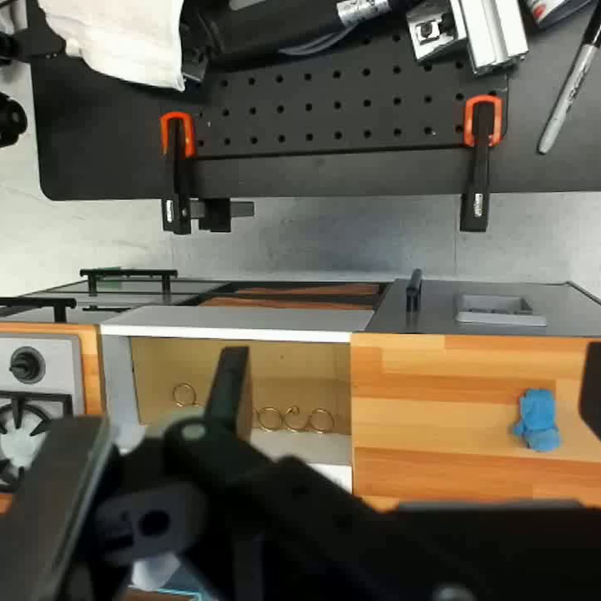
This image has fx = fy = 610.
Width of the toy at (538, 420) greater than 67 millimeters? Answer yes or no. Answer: No.
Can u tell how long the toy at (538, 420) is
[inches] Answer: 2.6 inches.
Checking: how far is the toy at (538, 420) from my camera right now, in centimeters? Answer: 64.7 centimeters.
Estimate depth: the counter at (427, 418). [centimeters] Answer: 70.8 centimeters.
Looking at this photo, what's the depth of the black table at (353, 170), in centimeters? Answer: 70.7 centimeters.
